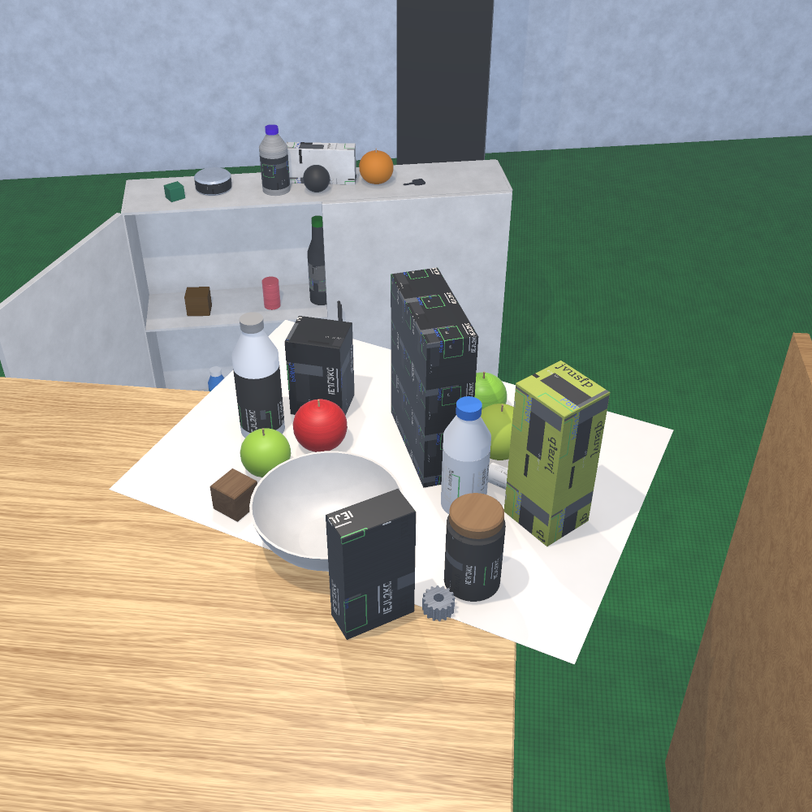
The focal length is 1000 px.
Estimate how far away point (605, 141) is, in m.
4.094
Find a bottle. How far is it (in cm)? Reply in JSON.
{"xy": [257, 377], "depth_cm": 128.4}
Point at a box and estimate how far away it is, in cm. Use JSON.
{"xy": [555, 451], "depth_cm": 111.6}
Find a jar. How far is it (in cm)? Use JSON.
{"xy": [474, 546], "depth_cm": 107.4}
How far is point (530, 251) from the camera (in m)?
3.429
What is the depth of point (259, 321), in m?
1.257
